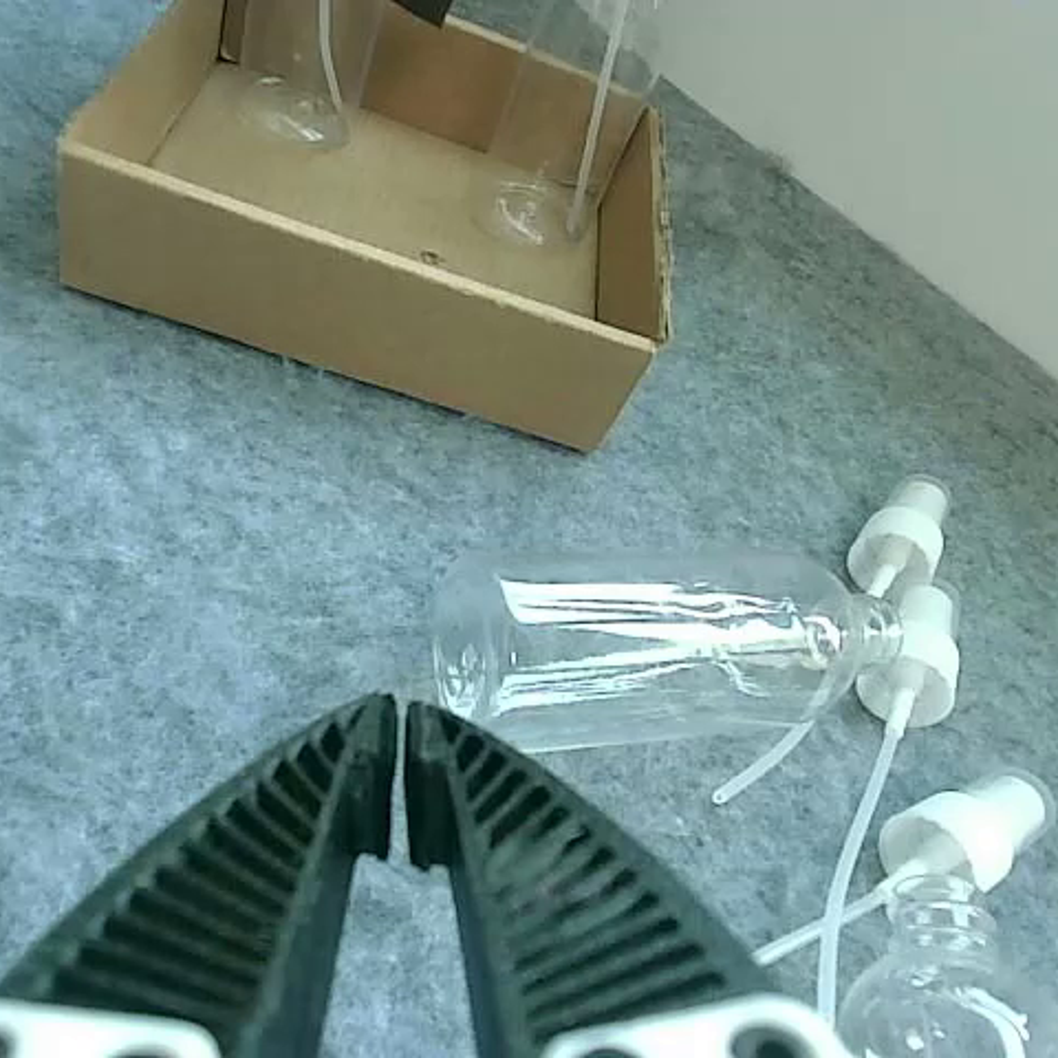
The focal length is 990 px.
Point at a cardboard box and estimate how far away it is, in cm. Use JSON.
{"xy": [347, 263], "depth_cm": 24.1}
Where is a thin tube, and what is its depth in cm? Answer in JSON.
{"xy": [827, 992], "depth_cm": 20.3}
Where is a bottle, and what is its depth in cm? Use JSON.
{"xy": [940, 997], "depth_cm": 18.1}
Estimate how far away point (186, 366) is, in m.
0.26
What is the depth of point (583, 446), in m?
0.28
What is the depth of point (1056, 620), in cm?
30.6
